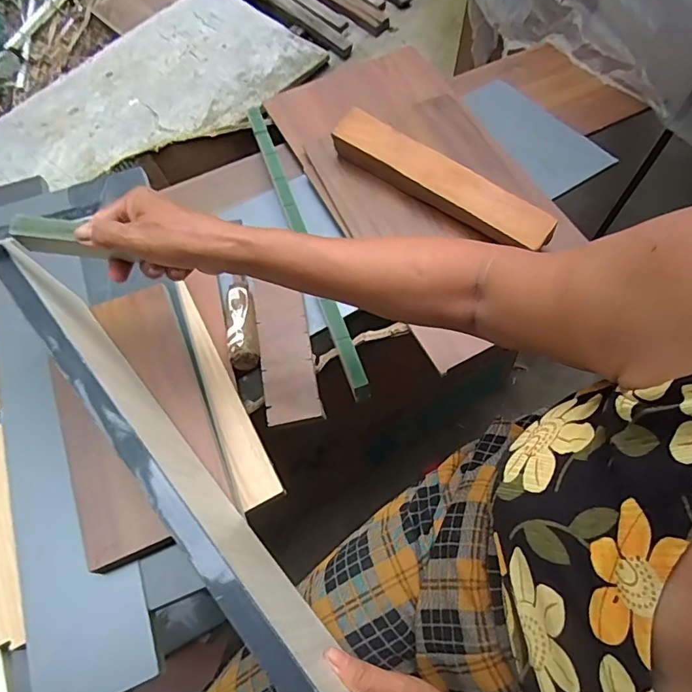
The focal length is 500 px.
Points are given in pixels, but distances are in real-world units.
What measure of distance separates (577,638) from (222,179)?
70.4cm

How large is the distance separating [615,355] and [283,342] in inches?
16.24

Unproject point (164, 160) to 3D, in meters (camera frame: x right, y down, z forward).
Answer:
(-0.259, -0.271, 0.801)

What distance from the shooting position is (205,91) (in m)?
1.48

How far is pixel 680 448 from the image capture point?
20.2 cm

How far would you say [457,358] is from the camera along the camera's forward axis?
21.63 inches

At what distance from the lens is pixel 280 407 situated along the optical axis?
54.8cm

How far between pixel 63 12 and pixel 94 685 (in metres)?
1.91

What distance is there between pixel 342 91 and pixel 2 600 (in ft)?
2.39

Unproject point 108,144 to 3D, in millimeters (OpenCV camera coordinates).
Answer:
(-612, -527, 1455)

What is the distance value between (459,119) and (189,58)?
1144mm

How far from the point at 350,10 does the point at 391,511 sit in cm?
160.8

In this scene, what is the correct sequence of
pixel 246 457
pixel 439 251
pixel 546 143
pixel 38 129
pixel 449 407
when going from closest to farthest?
pixel 439 251 < pixel 246 457 < pixel 546 143 < pixel 449 407 < pixel 38 129

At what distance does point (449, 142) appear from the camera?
2.272ft

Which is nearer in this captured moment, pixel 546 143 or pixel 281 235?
pixel 281 235

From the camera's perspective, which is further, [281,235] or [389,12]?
[389,12]

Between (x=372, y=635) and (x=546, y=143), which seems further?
(x=546, y=143)

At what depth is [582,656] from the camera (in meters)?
0.23

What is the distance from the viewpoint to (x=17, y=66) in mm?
1633

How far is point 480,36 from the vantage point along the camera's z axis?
119.7 centimetres

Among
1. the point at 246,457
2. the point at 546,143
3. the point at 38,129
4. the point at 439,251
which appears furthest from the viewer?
the point at 38,129

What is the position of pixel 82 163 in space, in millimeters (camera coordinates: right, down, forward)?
(-671, -469, 1438)

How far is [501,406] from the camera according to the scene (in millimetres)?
1049
